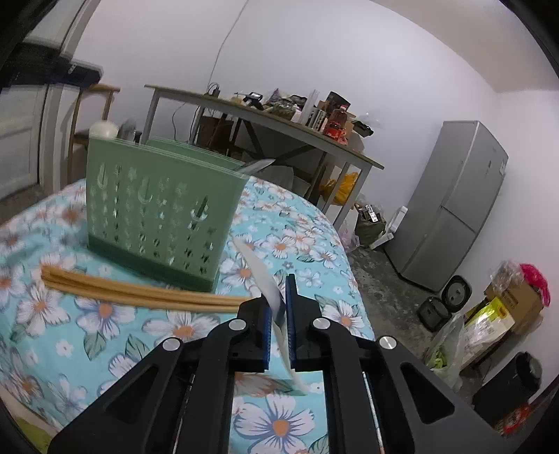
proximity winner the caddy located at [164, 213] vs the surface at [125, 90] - the caddy located at [164, 213]
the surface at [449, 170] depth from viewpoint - 1.4 metres
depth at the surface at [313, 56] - 1.6 metres
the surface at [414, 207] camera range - 1.9 metres
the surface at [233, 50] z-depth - 1.7 metres
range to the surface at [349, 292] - 0.3 metres
